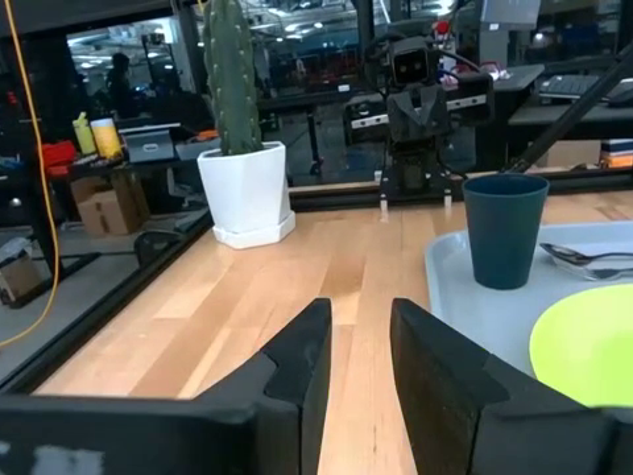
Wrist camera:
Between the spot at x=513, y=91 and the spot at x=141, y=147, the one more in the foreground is the spot at x=513, y=91.
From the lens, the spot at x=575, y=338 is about 0.348 metres away.
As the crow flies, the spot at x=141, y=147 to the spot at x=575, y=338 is 2.066 metres.
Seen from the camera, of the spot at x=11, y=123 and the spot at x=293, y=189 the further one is the spot at x=11, y=123.
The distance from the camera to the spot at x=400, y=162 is 0.733 metres.
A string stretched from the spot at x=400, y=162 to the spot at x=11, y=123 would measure 2.475 metres.
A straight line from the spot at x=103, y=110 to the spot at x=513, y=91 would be 3.025 metres long.
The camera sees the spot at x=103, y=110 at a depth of 3.187 metres.
